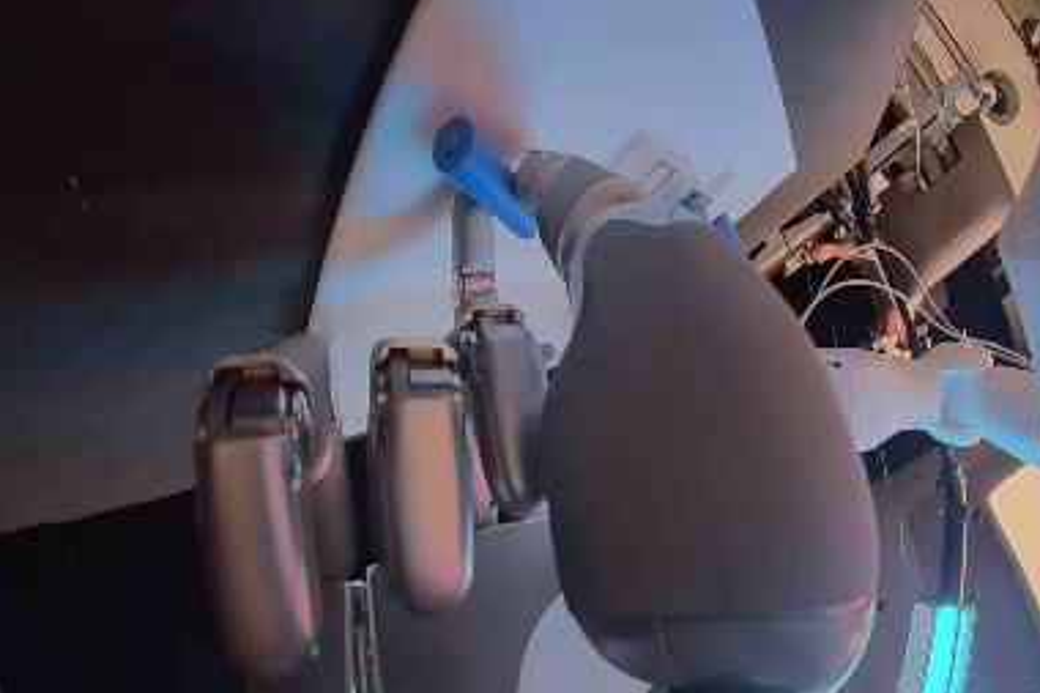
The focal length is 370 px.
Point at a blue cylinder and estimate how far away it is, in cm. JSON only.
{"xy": [461, 154], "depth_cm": 9.6}
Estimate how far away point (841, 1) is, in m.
0.135
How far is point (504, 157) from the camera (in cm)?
12.3
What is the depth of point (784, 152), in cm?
25.9
